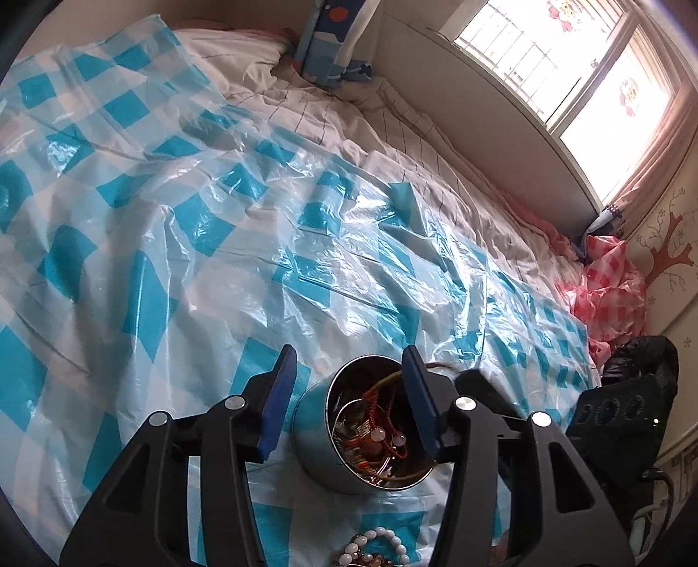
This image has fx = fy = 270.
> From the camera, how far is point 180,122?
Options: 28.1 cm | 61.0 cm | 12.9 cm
28.1 cm
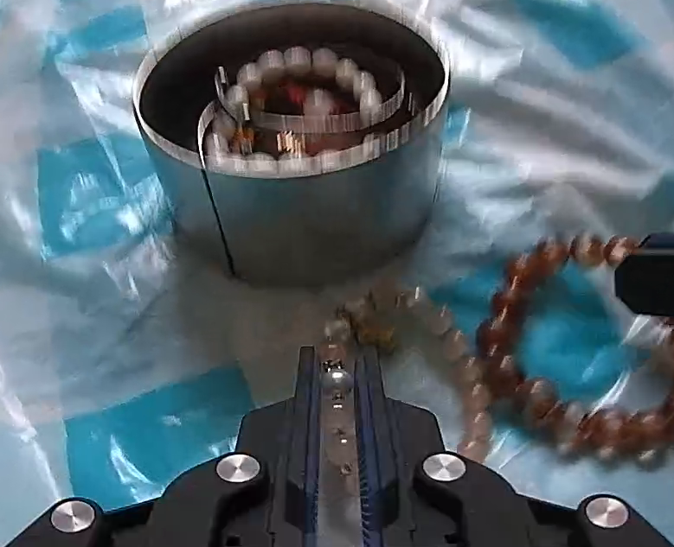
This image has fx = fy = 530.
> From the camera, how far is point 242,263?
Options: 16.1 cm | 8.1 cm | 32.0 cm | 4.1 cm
16.1 cm
